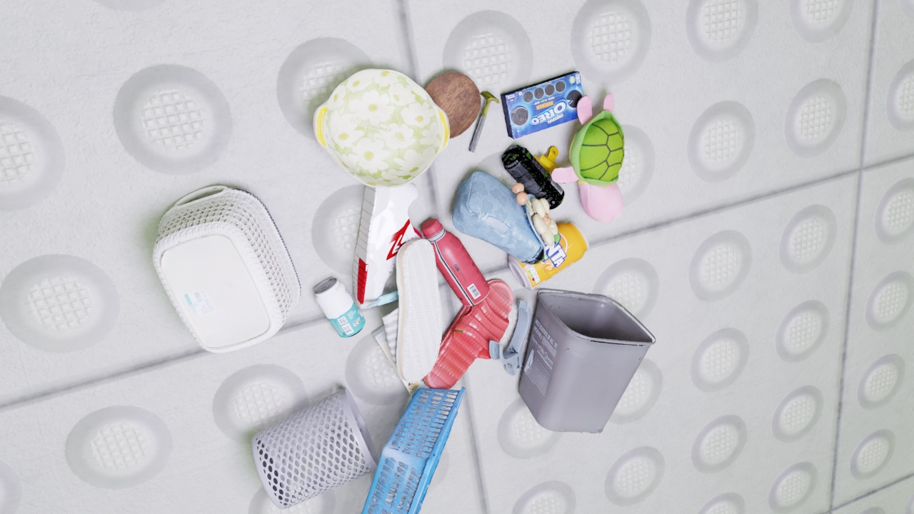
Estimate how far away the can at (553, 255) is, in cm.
124.0
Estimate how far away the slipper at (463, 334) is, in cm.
124.5
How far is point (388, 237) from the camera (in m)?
1.086
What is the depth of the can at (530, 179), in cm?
119.4
